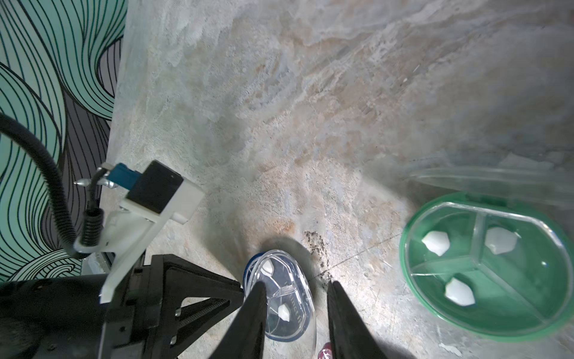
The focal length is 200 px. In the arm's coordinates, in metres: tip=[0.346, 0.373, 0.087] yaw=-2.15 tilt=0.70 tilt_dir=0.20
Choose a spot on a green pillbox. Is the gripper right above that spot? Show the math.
Green pillbox: at (484, 267)
Spot straight below the gripper: (342, 246)
Offset right in the image ≈ 0.085 m
Offset up in the image ≈ 0.004 m
Image right, in the arm's axes = (cos(yaw), sin(yaw)) = (cos(-2.15), sin(-2.15)) = (-0.547, -0.837)
Image up, in the arm's axes = (-sin(yaw), cos(yaw)) = (0.837, -0.547)
Move = offset right × image right + offset up × image up = 0.085 × (-0.547, -0.837) + 0.004 × (0.837, -0.547) = (-0.043, -0.073) m
Goal = tip + move = (0.346, 0.373) + (-0.043, -0.073) = (0.303, 0.300) m
Distance to move = √((-0.043)² + (-0.073)²) = 0.085 m
Lined up (within 0.02 m)? 0.085 ≥ 0.02, so no
